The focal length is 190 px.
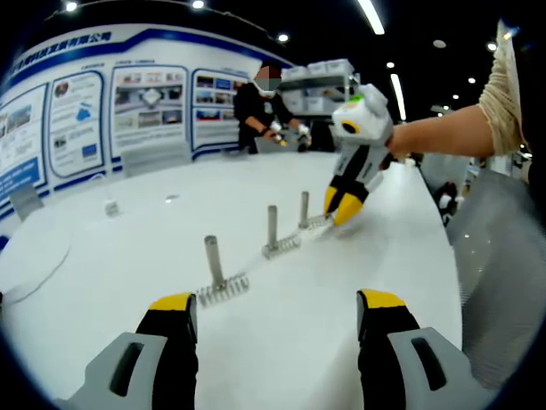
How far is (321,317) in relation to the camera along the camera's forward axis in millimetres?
142

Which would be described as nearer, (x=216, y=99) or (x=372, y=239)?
(x=372, y=239)

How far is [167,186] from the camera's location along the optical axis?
551 millimetres

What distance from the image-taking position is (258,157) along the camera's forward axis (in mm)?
1211

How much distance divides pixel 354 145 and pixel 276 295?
24.2 centimetres

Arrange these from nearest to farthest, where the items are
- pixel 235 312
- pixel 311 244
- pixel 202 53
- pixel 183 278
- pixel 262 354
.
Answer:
pixel 262 354
pixel 235 312
pixel 183 278
pixel 311 244
pixel 202 53

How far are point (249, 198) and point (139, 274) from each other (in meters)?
0.30

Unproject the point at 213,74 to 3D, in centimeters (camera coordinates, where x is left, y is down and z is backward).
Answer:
(79.8, -174.7, -200.0)

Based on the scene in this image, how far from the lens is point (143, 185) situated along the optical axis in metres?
0.59

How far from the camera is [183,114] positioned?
190.2 cm

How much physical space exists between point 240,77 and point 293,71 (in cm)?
78.2

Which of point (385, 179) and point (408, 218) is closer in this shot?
point (408, 218)

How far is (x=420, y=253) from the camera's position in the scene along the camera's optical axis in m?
0.21

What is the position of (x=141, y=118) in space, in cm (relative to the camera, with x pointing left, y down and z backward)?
(142.3, -93.1, -152.1)

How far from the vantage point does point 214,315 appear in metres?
0.14

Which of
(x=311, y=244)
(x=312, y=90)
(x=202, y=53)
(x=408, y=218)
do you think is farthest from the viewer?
(x=312, y=90)

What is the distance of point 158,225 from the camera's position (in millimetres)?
298

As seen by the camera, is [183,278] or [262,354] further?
[183,278]

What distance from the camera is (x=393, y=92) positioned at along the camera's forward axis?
10.344 ft

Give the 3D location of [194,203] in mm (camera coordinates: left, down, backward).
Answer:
(179, -3, -407)

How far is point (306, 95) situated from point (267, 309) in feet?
9.71

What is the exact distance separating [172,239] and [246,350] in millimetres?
209

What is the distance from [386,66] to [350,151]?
4.83 meters
